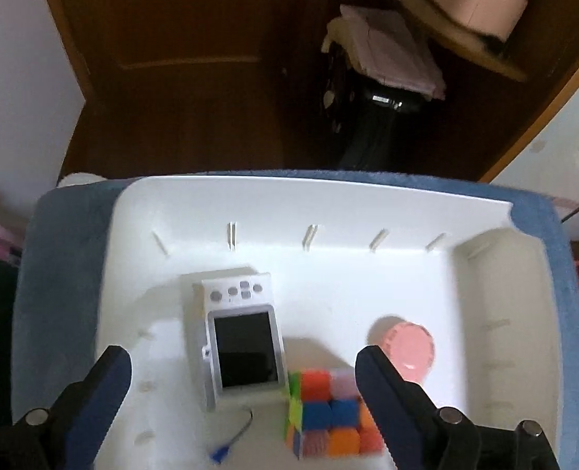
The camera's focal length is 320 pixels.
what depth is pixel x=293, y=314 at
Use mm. 228 millimetres
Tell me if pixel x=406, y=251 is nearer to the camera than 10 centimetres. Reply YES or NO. NO
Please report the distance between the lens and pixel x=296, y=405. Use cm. 16.6 centimetres
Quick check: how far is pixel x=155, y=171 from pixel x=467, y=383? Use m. 1.035 metres
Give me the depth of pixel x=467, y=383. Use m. 0.228 metres
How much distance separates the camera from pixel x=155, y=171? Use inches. 39.2 inches
